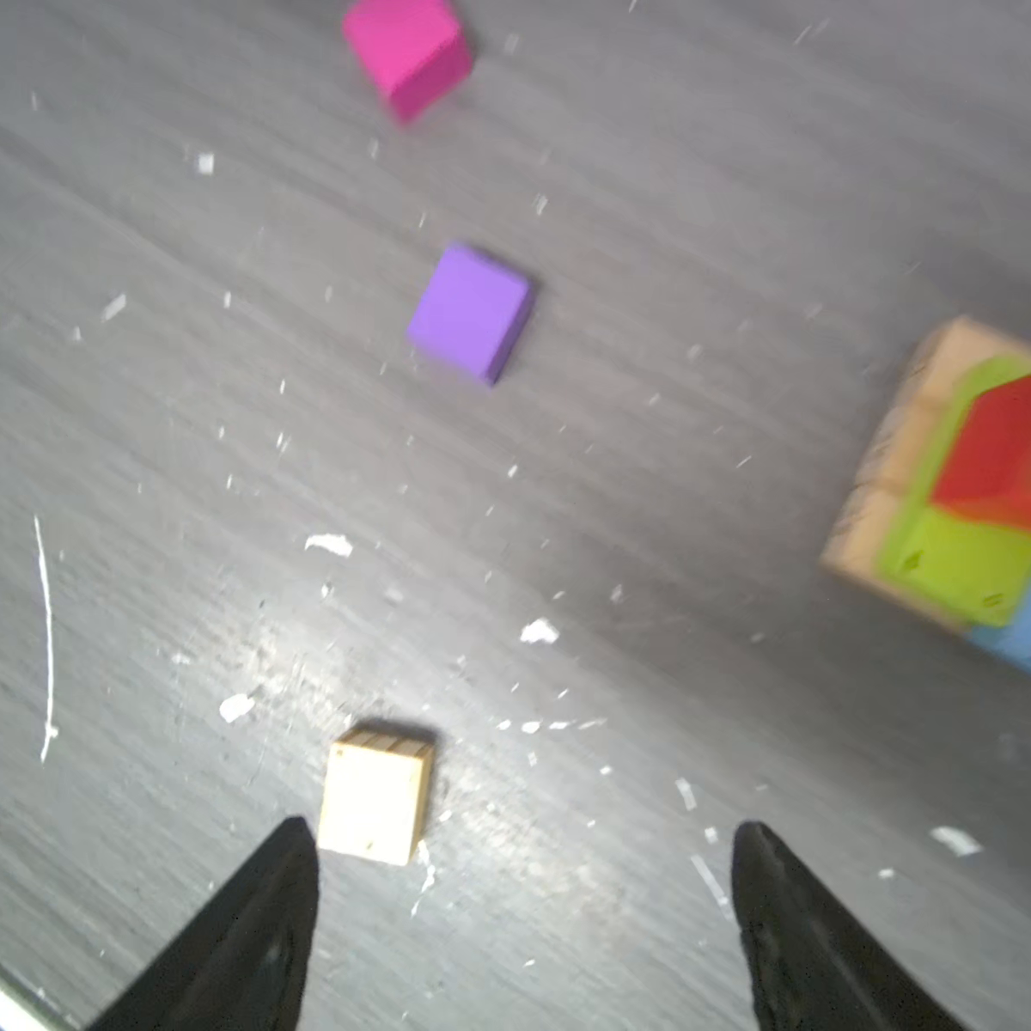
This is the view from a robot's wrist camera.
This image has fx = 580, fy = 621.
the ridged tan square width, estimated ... 32 mm
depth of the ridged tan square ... 176 mm
